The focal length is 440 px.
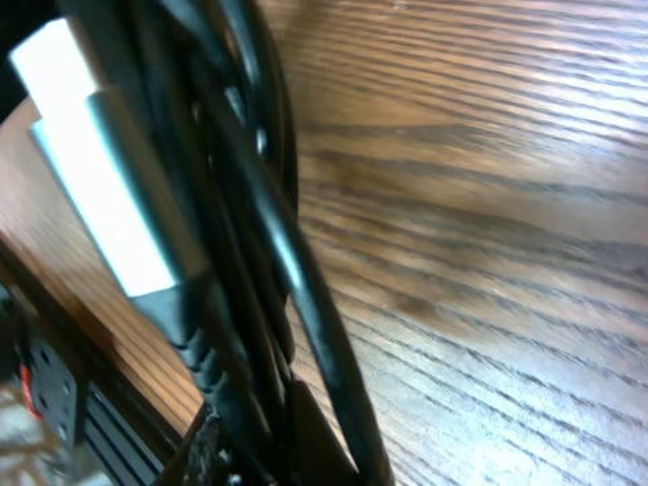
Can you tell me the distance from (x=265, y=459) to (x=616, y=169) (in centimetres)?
10.5

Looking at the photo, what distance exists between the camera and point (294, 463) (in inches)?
2.37

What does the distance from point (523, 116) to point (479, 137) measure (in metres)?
0.012

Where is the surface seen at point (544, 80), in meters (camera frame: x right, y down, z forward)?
(0.057, -0.042, 0.119)

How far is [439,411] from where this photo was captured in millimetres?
150

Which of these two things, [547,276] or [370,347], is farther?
[370,347]

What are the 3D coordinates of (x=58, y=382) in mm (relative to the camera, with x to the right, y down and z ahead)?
(-180, 95, 279)

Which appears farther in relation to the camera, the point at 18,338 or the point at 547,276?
the point at 18,338

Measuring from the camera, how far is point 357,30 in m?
0.146

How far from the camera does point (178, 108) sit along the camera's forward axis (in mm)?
68

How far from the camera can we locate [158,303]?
0.063m

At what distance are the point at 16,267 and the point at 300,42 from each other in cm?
34.5

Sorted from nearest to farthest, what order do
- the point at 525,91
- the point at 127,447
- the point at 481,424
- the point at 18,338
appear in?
1. the point at 525,91
2. the point at 481,424
3. the point at 127,447
4. the point at 18,338

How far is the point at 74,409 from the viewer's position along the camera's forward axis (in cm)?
27.2

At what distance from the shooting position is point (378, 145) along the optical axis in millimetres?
148

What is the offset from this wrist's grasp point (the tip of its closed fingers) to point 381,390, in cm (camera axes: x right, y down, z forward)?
(3.1, 1.9, 6.8)

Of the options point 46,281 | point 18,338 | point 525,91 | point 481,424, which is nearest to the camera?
point 525,91

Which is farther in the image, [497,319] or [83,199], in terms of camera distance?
[497,319]

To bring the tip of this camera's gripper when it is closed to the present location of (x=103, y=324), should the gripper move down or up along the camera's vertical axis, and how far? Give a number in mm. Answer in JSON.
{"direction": "down", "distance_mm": 21}

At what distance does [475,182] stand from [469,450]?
0.085 m

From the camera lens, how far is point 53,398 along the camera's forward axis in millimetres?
286

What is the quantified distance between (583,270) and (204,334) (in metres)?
0.101

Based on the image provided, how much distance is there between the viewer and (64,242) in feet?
0.989

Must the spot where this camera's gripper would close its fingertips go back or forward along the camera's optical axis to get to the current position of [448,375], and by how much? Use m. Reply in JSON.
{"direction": "forward", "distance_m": 0.052}

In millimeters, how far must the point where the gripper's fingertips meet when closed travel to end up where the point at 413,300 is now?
70

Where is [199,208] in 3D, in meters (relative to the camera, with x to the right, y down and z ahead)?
(-0.021, -0.006, 0.070)

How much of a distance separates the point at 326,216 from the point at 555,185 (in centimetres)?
7.4
